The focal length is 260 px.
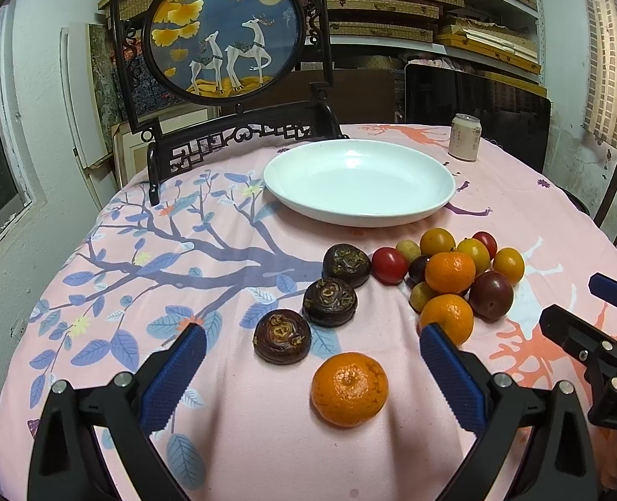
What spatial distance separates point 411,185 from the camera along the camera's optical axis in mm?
353

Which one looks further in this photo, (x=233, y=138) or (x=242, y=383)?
(x=233, y=138)

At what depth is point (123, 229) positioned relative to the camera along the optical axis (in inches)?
13.11

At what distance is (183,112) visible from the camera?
1.033 meters

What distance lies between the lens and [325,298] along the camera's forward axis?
0.192 m

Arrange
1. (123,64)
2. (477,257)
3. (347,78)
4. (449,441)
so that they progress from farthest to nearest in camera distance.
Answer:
(347,78)
(123,64)
(477,257)
(449,441)

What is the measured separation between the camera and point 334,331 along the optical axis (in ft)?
0.628

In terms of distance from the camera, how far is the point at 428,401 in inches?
5.42

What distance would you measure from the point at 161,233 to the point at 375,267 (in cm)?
27.0

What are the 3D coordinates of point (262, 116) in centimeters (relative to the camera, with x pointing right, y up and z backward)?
(-9.0, 25.9, -45.7)

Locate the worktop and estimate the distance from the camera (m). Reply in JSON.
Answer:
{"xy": [235, 440], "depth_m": 0.128}

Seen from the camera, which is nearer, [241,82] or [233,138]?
[241,82]

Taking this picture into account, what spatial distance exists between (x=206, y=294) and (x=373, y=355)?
15.3 cm

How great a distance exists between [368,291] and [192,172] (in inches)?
15.71

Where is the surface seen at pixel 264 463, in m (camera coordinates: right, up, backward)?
(-0.027, -0.127, -0.117)

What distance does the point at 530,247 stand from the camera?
0.237 m

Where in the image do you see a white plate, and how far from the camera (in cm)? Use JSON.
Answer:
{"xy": [359, 184], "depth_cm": 35.7}

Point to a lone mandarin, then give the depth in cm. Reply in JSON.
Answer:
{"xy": [349, 389], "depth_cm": 12.6}

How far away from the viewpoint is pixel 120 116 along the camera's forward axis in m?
1.083

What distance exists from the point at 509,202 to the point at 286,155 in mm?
361
